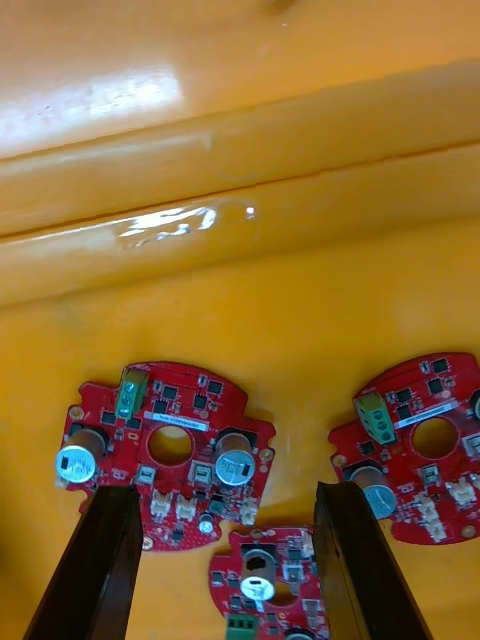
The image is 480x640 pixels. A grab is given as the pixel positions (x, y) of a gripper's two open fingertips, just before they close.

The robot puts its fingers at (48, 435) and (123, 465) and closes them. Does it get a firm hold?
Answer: Yes

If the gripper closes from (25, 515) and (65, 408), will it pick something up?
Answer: No

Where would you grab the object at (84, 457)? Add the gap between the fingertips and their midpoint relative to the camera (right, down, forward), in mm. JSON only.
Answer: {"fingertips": [[48, 422], [125, 471]], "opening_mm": 39, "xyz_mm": [-61, 58, 166]}

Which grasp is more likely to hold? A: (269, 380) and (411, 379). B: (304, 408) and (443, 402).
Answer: B

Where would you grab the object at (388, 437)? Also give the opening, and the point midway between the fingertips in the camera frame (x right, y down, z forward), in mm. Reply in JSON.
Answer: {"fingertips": [[336, 422], [410, 407]], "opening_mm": 32, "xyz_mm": [60, 44, 166]}

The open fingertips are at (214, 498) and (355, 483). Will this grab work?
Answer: No

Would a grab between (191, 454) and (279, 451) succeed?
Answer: Yes

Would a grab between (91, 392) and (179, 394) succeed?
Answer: Yes

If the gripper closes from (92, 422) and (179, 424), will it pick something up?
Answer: No

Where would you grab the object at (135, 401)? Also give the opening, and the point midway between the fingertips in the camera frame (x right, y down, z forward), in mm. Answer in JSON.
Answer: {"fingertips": [[96, 388], [173, 390]], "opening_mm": 32, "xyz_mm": [-40, 33, 163]}

